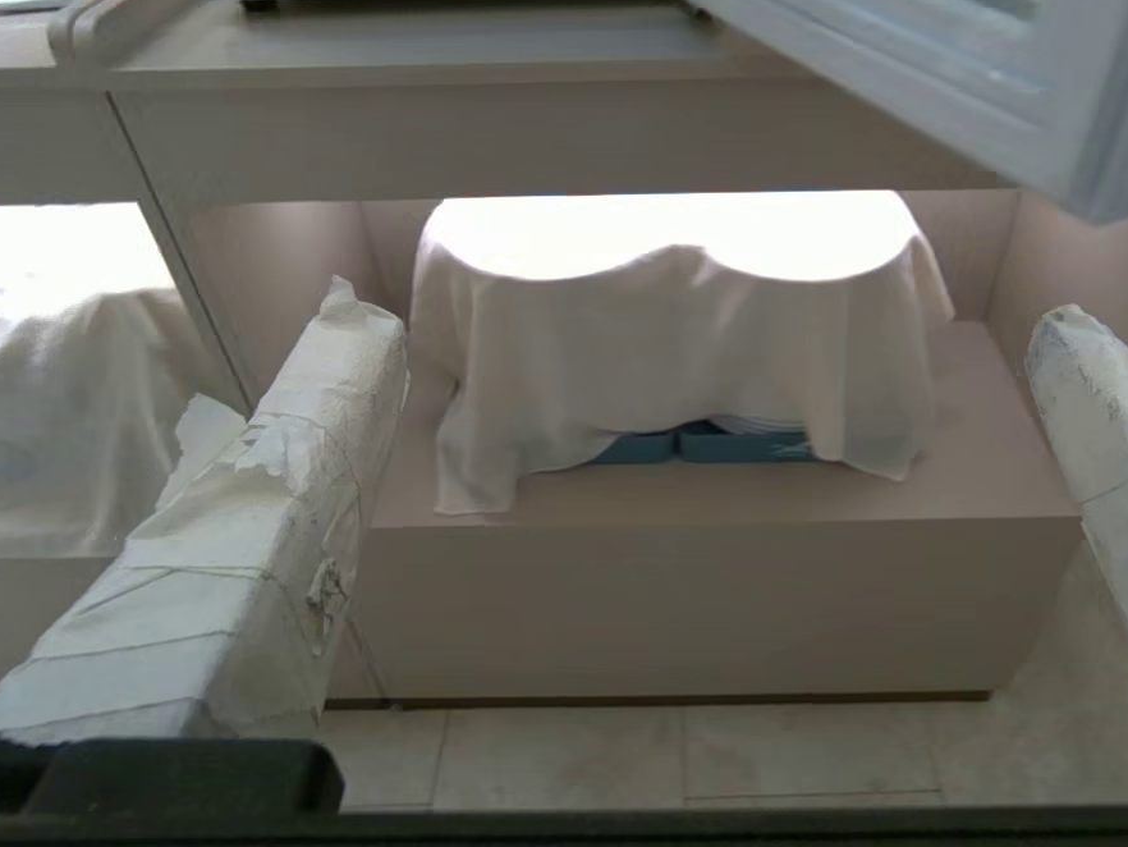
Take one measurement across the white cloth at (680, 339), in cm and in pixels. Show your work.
True span ≈ 59.2 cm
Edge pixels: (426, 359), (946, 320)
Span in pixels = √((946 - 426)² + (359 - 320)²) = 521 px
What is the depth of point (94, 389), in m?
0.88
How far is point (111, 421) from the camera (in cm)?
88.6
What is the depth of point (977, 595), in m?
1.00
